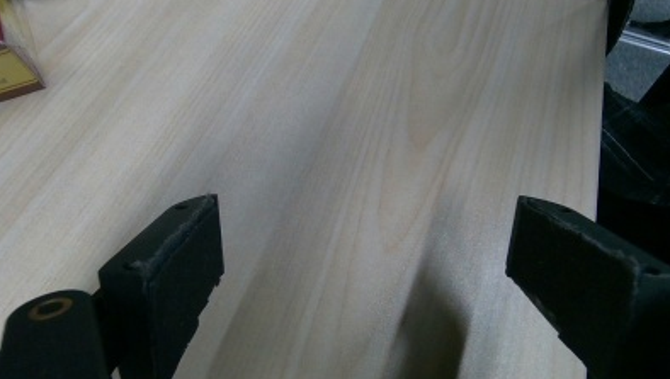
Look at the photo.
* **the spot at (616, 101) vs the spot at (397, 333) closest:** The spot at (397, 333).
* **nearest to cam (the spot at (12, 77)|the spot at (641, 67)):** The spot at (12, 77).
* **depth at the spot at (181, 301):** 7.3 cm.
